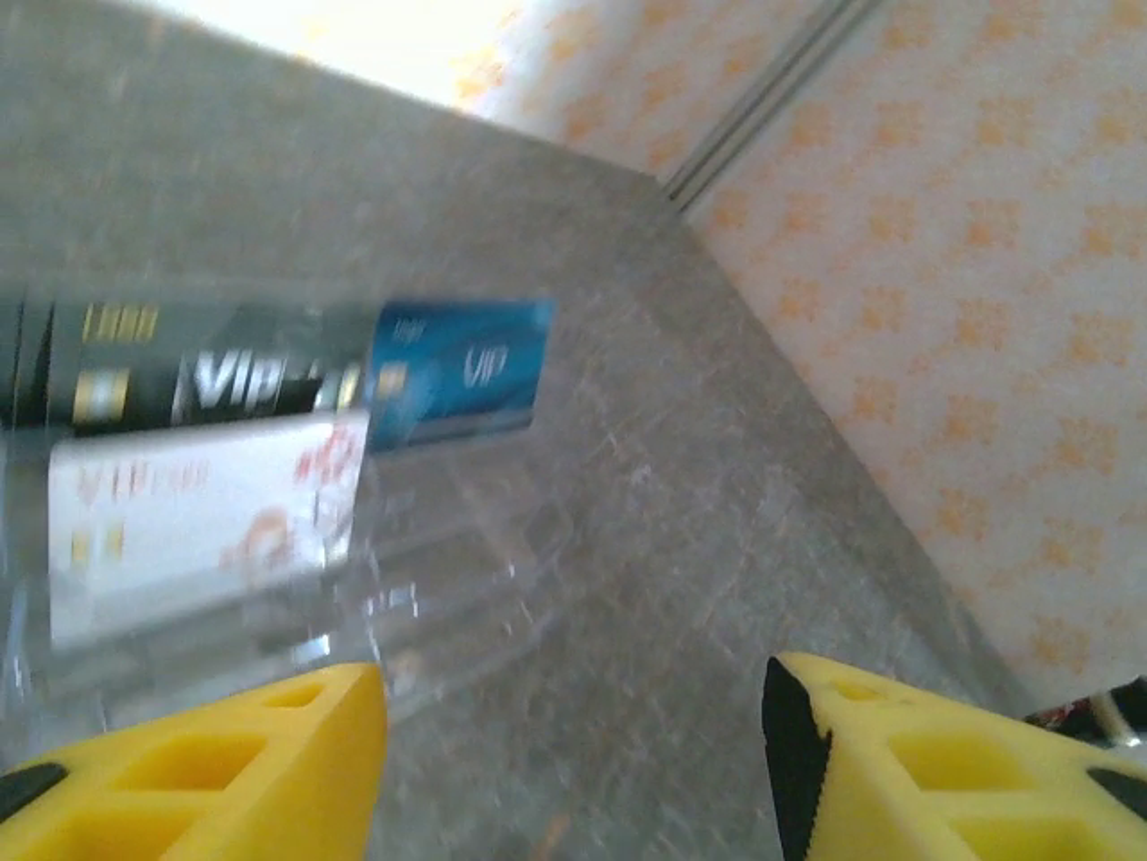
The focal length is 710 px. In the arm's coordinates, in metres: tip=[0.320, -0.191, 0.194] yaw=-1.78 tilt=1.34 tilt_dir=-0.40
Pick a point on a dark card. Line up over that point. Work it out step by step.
Dark card: pixel (198, 381)
Going straight down, the gripper lands: below the picture
Gap right in the picture ~ -0.063 m
Gap up in the picture ~ 0.100 m
Picture right, in the arm's axes = (cos(yaw), sin(yaw)) = (cos(-1.78), sin(-1.78)) = (-0.208, -0.978)
Picture up, in the arm's axes = (-sin(yaw), cos(yaw)) = (0.978, -0.208)
Move = gap right * picture right + gap up * picture up = -0.063 * (-0.208, -0.978) + 0.100 * (0.978, -0.208) = (0.111, 0.041) m
Goal = tip + move = (0.320, -0.191) + (0.111, 0.041) = (0.431, -0.150) m
Length of the move = sqrt(0.111**2 + 0.041**2) = 0.118 m
Lined up before moving (within 0.02 m)? 0.118 >= 0.02, so no
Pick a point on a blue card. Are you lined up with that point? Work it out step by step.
Blue card: pixel (463, 366)
Going straight down, the gripper lands: below the picture
Gap right in the picture ~ 0.011 m
Gap up in the picture ~ 0.162 m
Picture right, in the arm's axes = (cos(yaw), sin(yaw)) = (cos(-1.78), sin(-1.78)) = (-0.208, -0.978)
Picture up, in the arm's axes = (-sin(yaw), cos(yaw)) = (0.978, -0.208)
Move = gap right * picture right + gap up * picture up = 0.011 * (-0.208, -0.978) + 0.162 * (0.978, -0.208) = (0.156, -0.044) m
Goal = tip + move = (0.320, -0.191) + (0.156, -0.044) = (0.476, -0.235) m
Length of the move = sqrt(0.156**2 + (-0.044)**2) = 0.162 m
Lined up (within 0.02 m)? 0.162 >= 0.02, so no
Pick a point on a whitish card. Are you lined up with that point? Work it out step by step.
Whitish card: pixel (198, 512)
Going straight down, the gripper lands: below the picture
Gap right in the picture ~ -0.047 m
Gap up in the picture ~ 0.078 m
Picture right, in the arm's axes = (cos(yaw), sin(yaw)) = (cos(-1.78), sin(-1.78)) = (-0.208, -0.978)
Picture up, in the arm's axes = (-sin(yaw), cos(yaw)) = (0.978, -0.208)
Move = gap right * picture right + gap up * picture up = -0.047 * (-0.208, -0.978) + 0.078 * (0.978, -0.208) = (0.086, 0.030) m
Goal = tip + move = (0.320, -0.191) + (0.086, 0.030) = (0.406, -0.161) m
Length of the move = sqrt(0.086**2 + 0.030**2) = 0.091 m
Lined up (within 0.02 m)? 0.091 >= 0.02, so no
